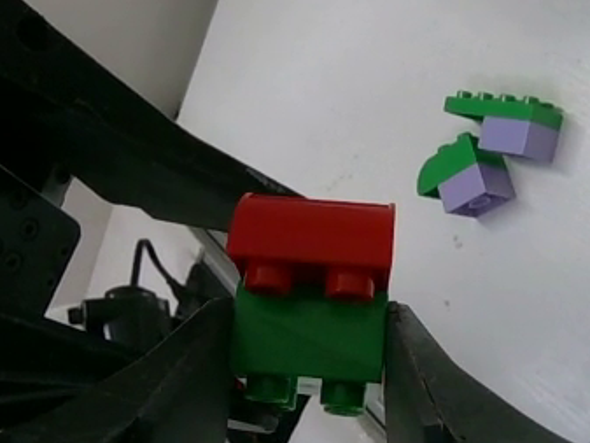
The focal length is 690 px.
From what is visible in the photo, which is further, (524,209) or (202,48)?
(202,48)

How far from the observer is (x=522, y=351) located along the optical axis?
0.398 metres

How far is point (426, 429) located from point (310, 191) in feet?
1.598

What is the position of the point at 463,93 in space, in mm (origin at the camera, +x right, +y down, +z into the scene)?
(103, -78, 415)

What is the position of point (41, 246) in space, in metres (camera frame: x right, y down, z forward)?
(-0.069, 0.007, 0.191)

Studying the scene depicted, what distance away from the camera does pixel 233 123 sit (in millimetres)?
663

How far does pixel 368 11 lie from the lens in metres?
0.528

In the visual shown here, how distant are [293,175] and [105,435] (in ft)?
1.670

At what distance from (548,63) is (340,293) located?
1.063 feet

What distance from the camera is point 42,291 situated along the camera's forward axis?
19.4 cm

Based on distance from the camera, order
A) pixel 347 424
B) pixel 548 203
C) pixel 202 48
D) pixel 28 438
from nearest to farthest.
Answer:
pixel 28 438 < pixel 548 203 < pixel 347 424 < pixel 202 48

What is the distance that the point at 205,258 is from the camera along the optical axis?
66.4 centimetres

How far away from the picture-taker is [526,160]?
0.407 meters

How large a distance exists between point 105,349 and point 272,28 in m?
0.522

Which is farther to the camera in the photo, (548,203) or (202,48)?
(202,48)

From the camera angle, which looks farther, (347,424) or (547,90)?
(347,424)

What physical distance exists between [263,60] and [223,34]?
8.5cm

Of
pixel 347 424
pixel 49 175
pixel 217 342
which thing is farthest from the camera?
pixel 347 424

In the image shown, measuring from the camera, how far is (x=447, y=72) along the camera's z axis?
1.514ft

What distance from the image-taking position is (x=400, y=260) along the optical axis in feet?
1.576

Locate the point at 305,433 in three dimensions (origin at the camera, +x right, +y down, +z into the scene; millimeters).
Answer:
(8, 164, 531)

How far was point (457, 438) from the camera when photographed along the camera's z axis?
7.6 cm

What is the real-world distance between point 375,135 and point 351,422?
0.211 meters
